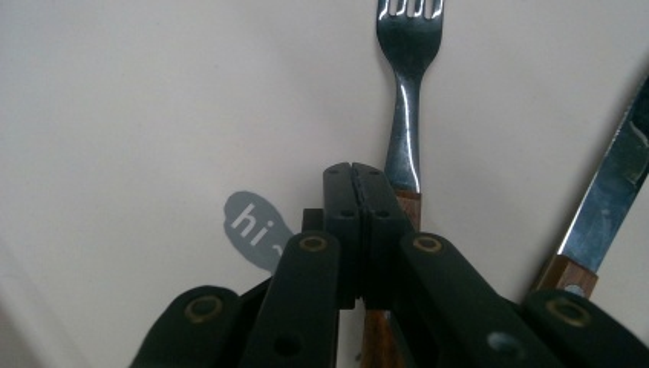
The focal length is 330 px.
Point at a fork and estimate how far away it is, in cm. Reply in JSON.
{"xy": [409, 28], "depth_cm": 11.9}
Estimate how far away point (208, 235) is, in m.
0.113
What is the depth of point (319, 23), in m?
0.122
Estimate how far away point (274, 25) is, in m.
0.122
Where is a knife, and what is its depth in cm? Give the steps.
Position in the image: (568, 273)
Opposite edges: (591, 183), (631, 205)
Apparent size = √((631 - 591)² + (205 - 183)²) = 46 px
Actual size ≈ 1.4 cm
Depth = focal length · actual size / apparent size = 330 · 1.4 / 46 = 10.0 cm
